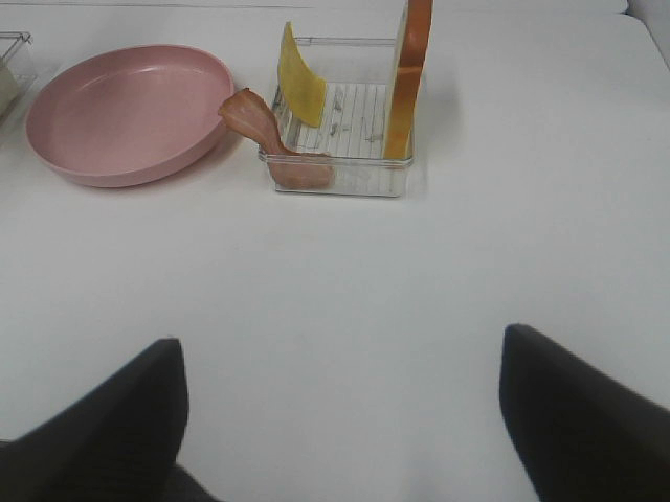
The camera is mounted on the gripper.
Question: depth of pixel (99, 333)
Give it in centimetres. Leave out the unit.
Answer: 39.3

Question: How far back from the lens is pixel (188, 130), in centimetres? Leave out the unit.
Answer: 53.0

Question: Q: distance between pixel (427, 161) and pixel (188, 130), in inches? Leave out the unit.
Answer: 9.5

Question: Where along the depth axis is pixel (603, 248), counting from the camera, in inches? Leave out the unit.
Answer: 16.8

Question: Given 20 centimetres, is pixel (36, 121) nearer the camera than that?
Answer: No.

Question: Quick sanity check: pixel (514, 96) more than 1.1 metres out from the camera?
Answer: No.

